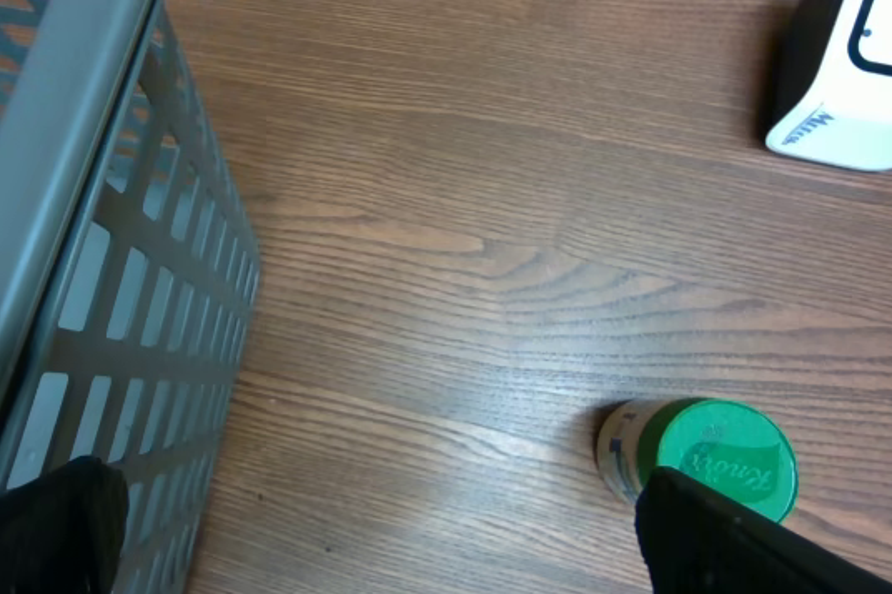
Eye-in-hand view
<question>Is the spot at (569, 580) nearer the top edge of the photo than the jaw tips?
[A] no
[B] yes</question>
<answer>A</answer>
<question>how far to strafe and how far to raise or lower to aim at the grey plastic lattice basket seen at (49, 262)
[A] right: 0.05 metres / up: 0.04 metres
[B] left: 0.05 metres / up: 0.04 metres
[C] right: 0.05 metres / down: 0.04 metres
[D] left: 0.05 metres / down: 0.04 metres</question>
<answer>B</answer>
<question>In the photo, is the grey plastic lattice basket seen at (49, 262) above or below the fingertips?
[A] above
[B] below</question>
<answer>A</answer>
